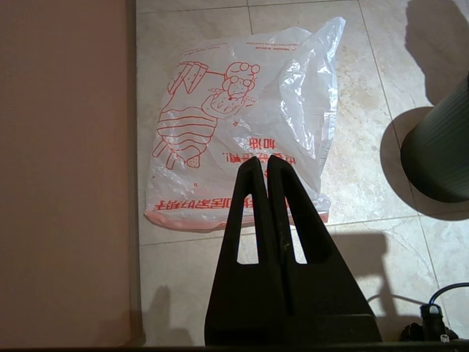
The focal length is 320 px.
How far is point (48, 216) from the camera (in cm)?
37.0
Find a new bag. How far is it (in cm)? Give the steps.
Pixel: (240, 123)
Edge pixels: (159, 116), (334, 130)
Size in the image = √((334 - 159)² + (130 - 116)²) = 176 px
Physical size ≈ 36.8 cm
Distance = focal length × physical size / size in the image = 320 × 36.8 / 176 = 66.9 cm
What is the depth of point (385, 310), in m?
0.654
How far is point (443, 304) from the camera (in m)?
0.657
